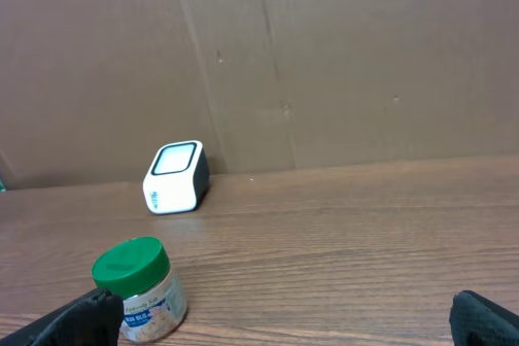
1. Swinging the camera to the right, is the jar lost from view later or earlier than the middle of the current shot?
earlier
2. After exchanging the two side halves of this picture, would the right half contain the jar?
yes
3. Should a rope on the white box-shaped scanner be pulled rightwards to centre it in the frame?
yes
